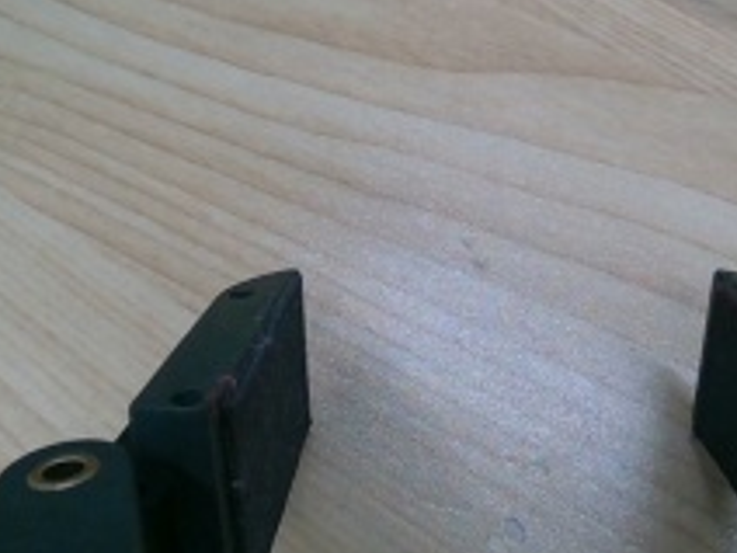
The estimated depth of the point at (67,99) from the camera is 0.147 m.
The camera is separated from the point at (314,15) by 0.153 m.
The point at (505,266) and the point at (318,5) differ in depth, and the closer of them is the point at (505,266).
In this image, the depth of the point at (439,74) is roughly 0.142 m.
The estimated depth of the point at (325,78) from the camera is 0.144 m.
